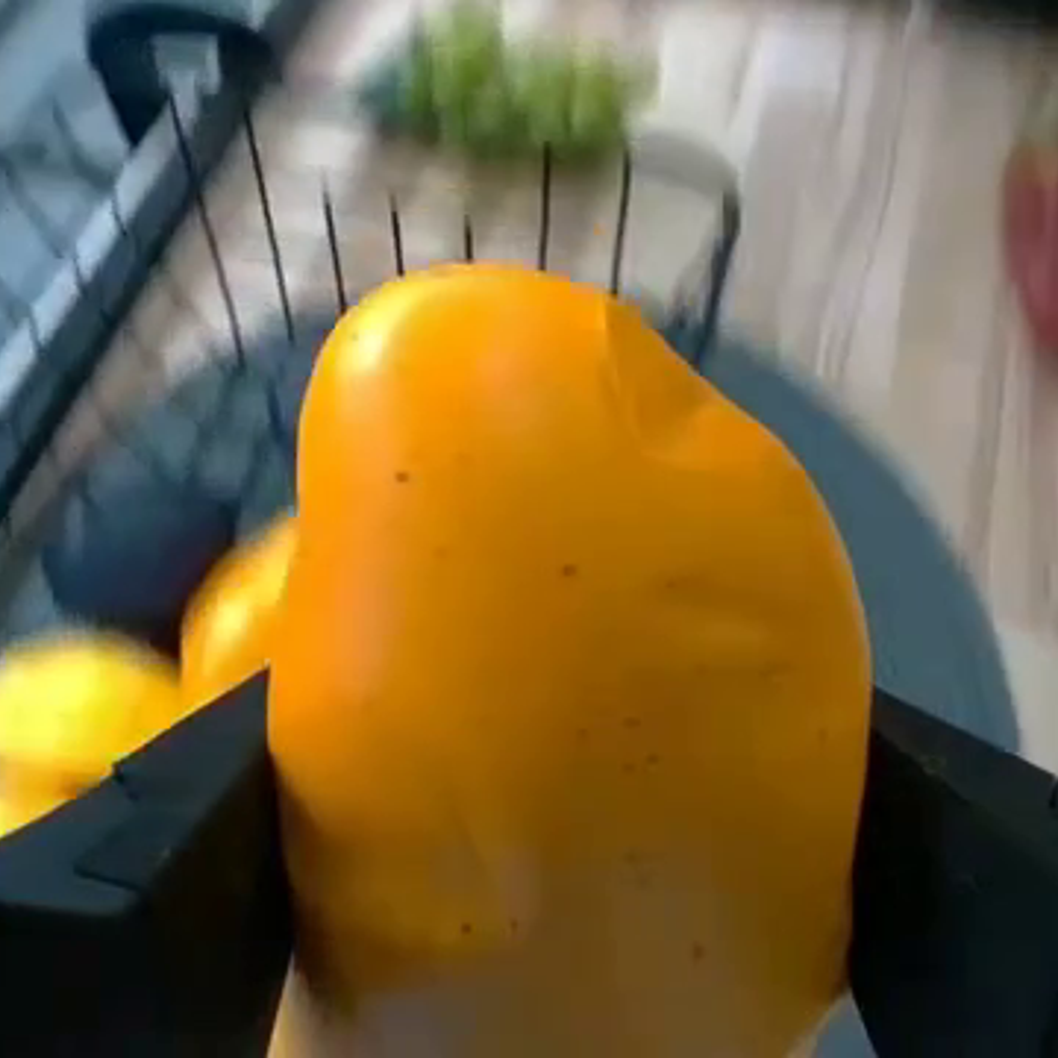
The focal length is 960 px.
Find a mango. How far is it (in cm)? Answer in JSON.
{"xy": [571, 689], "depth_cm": 7.3}
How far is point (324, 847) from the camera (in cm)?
7.8
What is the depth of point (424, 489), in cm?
7.3
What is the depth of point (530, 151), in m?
0.438
